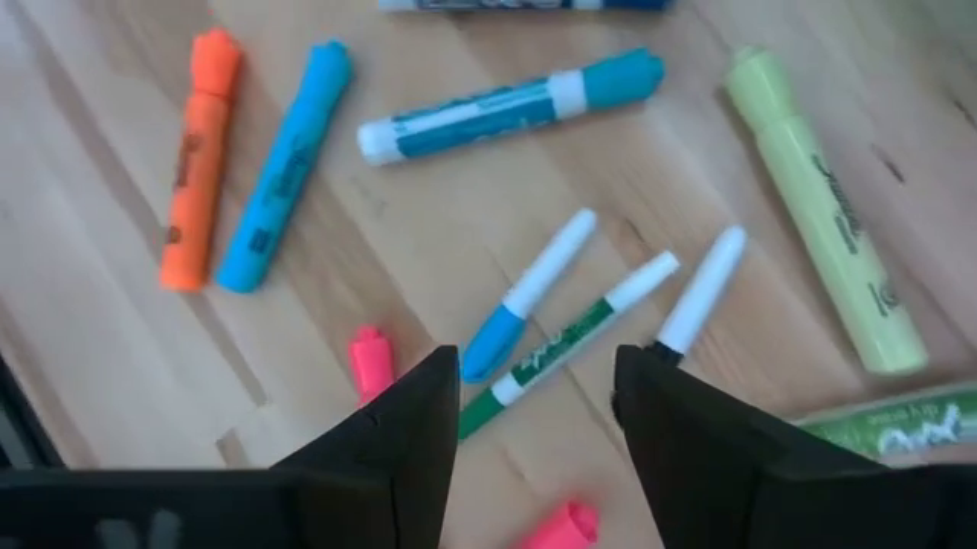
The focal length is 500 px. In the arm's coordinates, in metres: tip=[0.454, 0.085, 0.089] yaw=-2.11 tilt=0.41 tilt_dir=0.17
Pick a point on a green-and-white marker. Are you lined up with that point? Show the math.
Green-and-white marker: pixel (573, 343)
Where the gripper would land: (579, 312)
Error right in the image: about -0.003 m
Error up in the image: about -0.012 m
Image right, in the arm's axes = (cos(yaw), sin(yaw)) = (cos(-2.11), sin(-2.11)) = (-0.513, -0.858)
Image up, in the arm's axes = (-sin(yaw), cos(yaw)) = (0.858, -0.513)
Move = error right * image right + error up * image up = -0.003 * (-0.513, -0.858) + (-0.012) * (0.858, -0.513) = (-0.009, 0.009) m
New position = tip + move = (0.454, 0.085) + (-0.009, 0.009) = (0.445, 0.094) m
Distance to move = sqrt((-0.009)^2 + 0.009^2) = 0.013 m
Lined up (within 0.02 m)? 0.013 < 0.02, so yes
